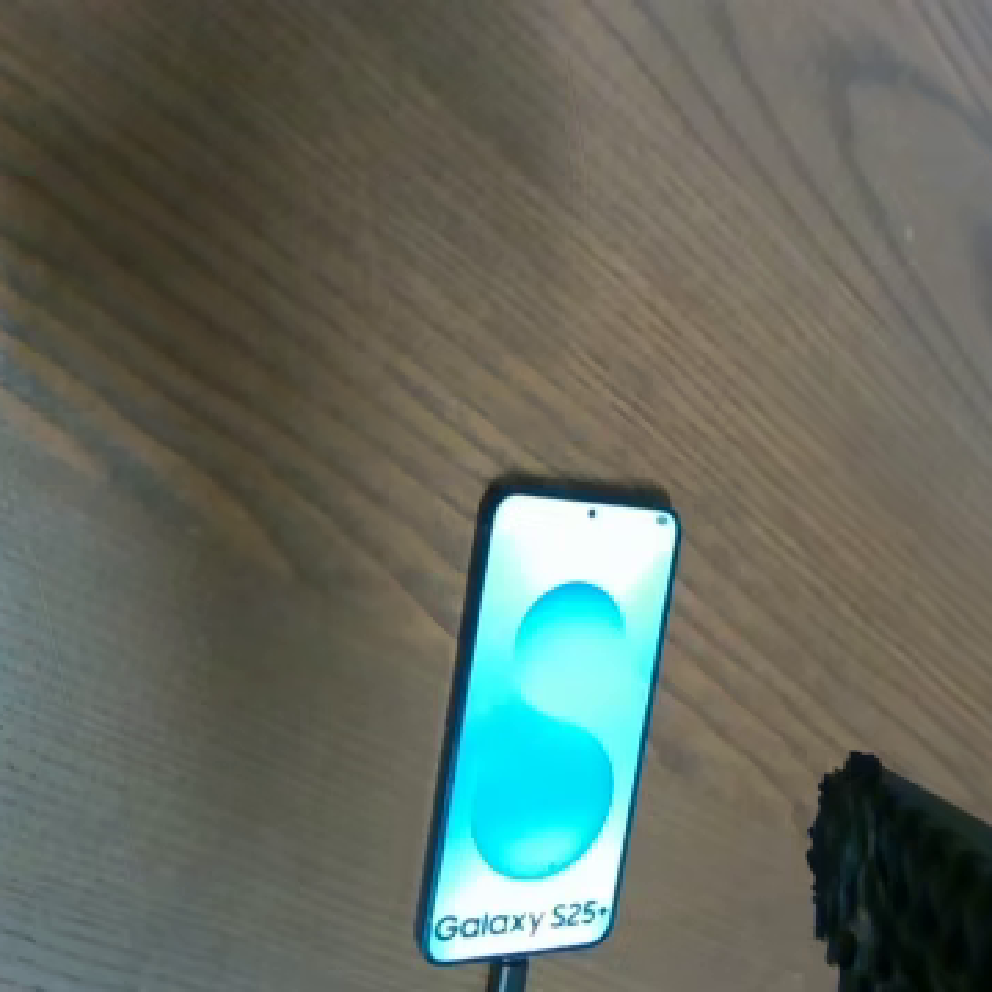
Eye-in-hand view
[request] how much left or right till im lined up with the phone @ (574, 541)
No need to be exact.
[reply] right: 0.06 meters
[request] Tell me how far into the scene the phone sits, measured from the camera. No need to be exact.
[reply] 0.29 meters
